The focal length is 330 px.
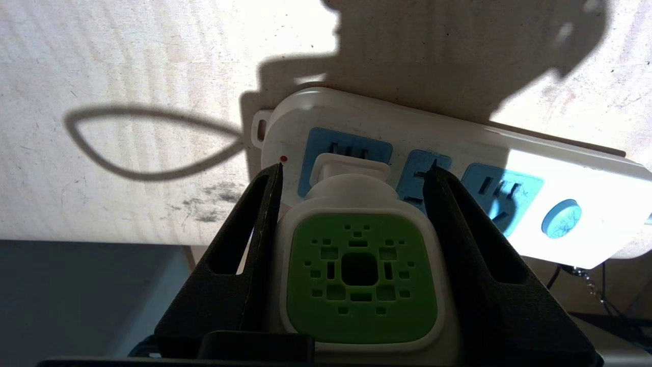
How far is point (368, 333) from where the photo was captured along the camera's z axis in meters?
0.072

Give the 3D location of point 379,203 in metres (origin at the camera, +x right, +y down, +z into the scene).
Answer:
(0.015, 0.004, 0.096)

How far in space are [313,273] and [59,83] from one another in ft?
0.545

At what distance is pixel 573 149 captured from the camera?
164 mm

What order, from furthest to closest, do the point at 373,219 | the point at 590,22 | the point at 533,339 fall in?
the point at 590,22 > the point at 373,219 > the point at 533,339

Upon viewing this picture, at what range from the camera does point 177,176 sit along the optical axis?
190mm

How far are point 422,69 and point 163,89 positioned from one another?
4.89 inches

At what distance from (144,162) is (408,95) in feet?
0.485

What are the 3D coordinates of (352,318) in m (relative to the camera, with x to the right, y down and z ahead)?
(0.006, 0.029, 0.074)

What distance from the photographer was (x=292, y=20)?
0.141m

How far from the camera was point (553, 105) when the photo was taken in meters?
0.159

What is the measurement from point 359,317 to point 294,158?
89 millimetres

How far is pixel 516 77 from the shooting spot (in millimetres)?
152

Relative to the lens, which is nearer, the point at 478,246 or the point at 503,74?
the point at 478,246

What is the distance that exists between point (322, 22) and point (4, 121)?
174 mm

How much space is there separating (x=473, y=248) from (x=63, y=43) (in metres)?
0.189

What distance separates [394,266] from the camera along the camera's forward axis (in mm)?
81

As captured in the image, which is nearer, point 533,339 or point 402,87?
point 533,339

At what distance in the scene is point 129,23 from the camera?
0.469 ft

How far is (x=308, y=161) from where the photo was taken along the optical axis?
0.150 m

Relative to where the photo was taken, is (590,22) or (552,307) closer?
(552,307)

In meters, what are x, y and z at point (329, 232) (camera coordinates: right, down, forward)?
(0.001, 0.012, 0.087)

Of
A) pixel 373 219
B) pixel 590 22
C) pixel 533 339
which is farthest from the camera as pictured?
pixel 590 22
